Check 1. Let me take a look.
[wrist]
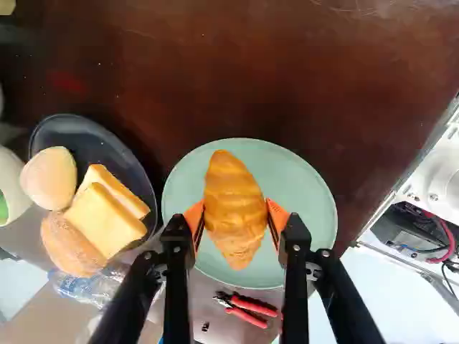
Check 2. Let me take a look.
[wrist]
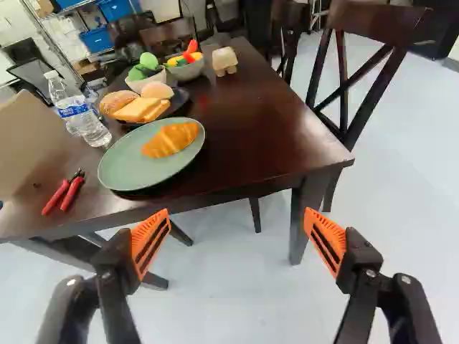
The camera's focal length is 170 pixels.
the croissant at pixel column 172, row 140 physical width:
5.9 cm
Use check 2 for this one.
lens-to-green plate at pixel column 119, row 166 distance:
38.0 cm
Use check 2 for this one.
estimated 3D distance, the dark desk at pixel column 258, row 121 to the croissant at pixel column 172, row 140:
20.4 cm
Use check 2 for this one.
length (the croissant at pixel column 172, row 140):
13.5 cm
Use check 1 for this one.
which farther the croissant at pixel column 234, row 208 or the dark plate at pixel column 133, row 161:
the dark plate
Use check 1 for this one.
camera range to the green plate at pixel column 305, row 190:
22.0 cm
